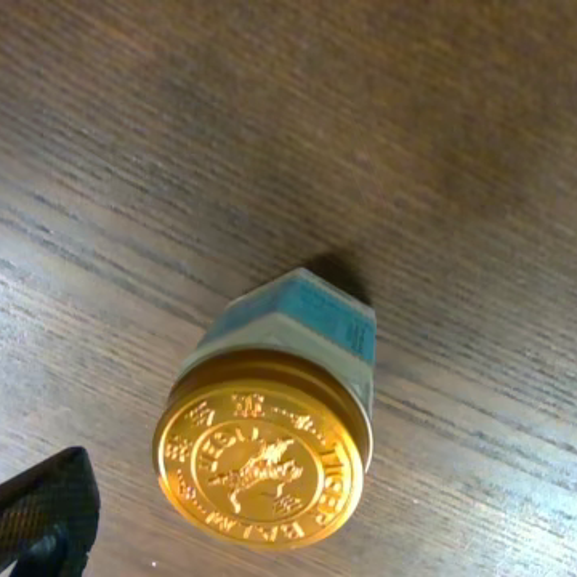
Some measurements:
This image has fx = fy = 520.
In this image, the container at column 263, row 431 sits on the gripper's left.
